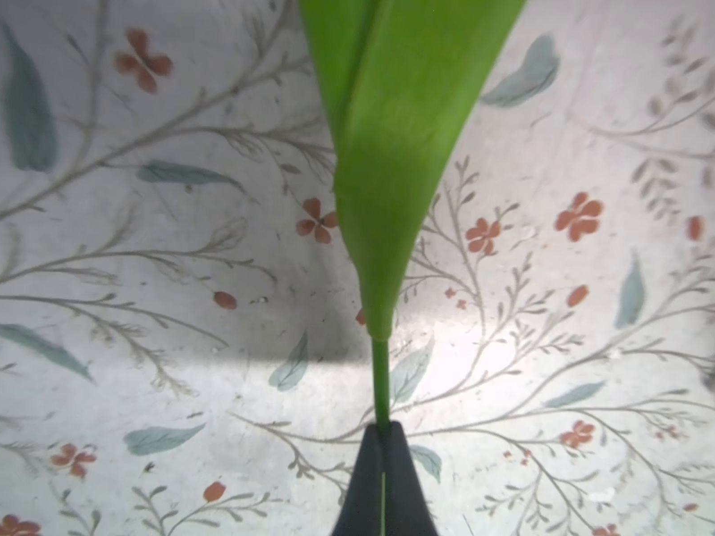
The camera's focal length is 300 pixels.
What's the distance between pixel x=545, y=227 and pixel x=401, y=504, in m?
approx 0.093m
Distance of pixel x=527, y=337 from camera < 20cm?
Yes
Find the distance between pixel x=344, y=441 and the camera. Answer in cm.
Maybe 12.8cm.
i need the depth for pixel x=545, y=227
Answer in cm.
Depth: 10.3cm.
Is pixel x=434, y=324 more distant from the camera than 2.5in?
Yes
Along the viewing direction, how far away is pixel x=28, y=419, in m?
It's about 0.122m away.
